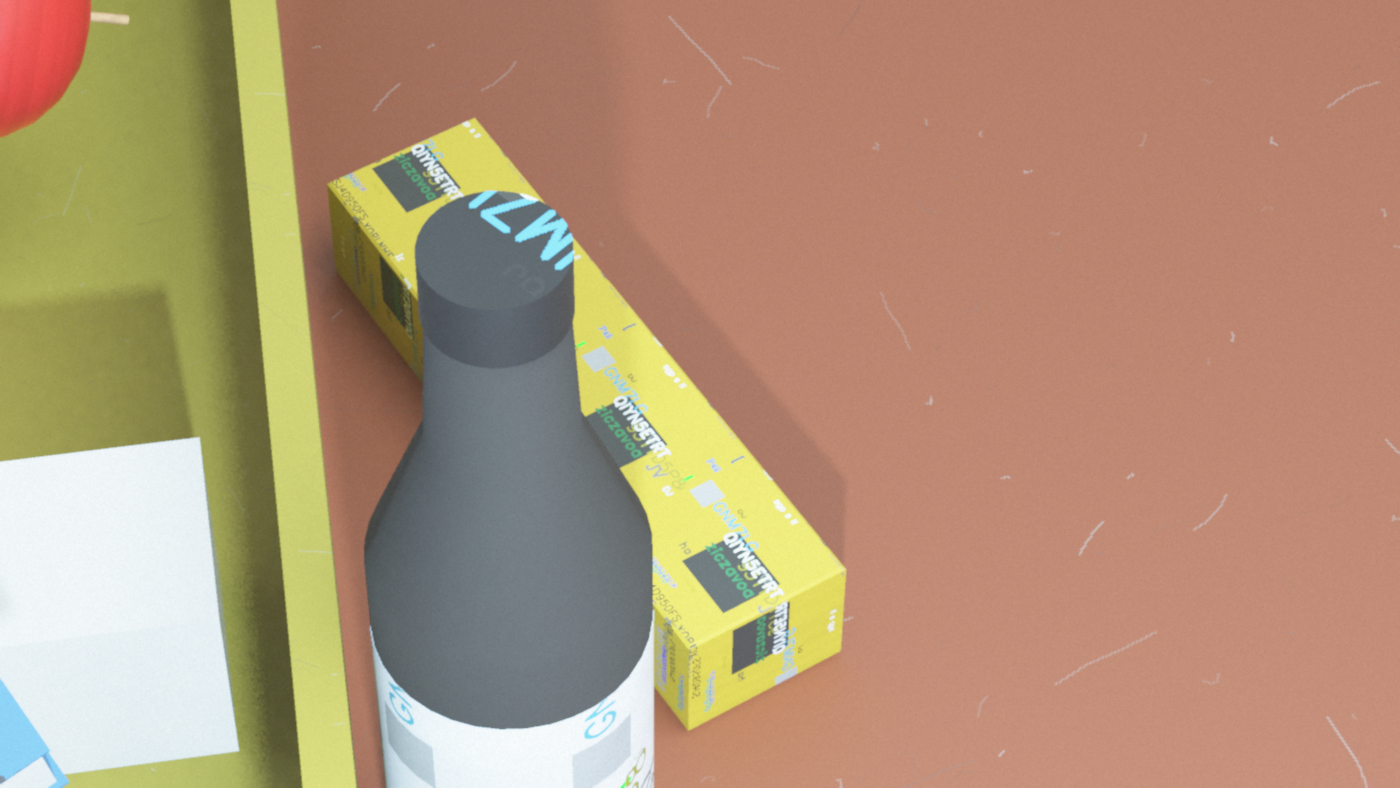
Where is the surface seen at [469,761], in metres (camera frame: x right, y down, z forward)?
(-0.048, 0.077, 0.792)

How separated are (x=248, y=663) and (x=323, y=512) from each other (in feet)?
0.420

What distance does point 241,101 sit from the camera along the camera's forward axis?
88.7 centimetres

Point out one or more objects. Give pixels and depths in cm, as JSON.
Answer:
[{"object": "bottle", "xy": [508, 533], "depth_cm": 74.7}]

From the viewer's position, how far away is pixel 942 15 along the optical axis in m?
1.077

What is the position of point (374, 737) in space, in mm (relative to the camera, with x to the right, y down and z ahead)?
(-79, 84, 918)

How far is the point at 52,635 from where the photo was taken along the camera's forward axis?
866 mm

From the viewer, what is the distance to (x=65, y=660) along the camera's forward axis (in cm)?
87.2

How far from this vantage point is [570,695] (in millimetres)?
777

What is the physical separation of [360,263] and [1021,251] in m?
0.179

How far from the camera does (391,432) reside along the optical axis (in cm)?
97.8

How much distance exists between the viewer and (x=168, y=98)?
104.9cm

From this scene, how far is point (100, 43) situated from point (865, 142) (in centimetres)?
21.7

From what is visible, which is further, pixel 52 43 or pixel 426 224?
pixel 52 43

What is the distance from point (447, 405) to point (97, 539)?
0.602 feet

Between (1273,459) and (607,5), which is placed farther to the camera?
(607,5)

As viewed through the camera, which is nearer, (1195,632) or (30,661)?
(30,661)

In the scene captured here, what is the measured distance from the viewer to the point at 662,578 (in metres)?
0.905
